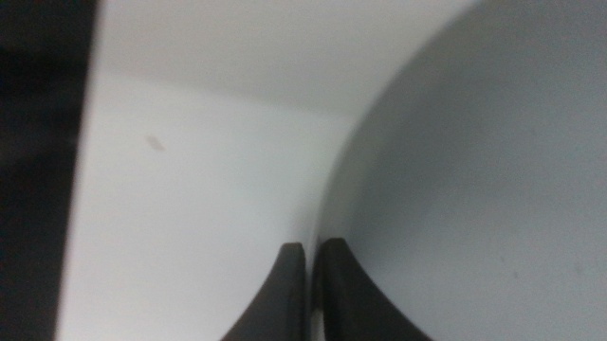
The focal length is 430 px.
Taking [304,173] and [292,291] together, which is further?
[304,173]

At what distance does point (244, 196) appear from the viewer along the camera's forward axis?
0.403ft

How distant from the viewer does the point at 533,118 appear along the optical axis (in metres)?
0.126

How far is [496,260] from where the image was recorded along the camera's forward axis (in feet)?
0.440

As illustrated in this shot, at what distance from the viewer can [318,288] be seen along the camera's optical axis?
118 millimetres

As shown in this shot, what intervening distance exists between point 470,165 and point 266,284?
2.80 inches

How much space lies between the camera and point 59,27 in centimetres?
11.1

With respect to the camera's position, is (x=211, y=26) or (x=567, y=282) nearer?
(x=211, y=26)

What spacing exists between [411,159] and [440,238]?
0.087 feet

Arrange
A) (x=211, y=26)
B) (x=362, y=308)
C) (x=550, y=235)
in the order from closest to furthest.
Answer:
(x=362, y=308)
(x=211, y=26)
(x=550, y=235)

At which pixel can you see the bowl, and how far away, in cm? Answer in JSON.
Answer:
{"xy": [474, 189], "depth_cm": 12.9}

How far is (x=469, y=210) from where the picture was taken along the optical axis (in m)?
0.130

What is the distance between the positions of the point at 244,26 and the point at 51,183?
0.068 metres

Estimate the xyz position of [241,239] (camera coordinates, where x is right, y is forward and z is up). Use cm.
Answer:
(-2.0, 12.6, -2.0)

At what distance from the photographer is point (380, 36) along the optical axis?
0.114 meters

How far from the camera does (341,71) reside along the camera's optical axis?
11.5 centimetres

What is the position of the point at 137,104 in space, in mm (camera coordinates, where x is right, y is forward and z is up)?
(-46, 115, 18)
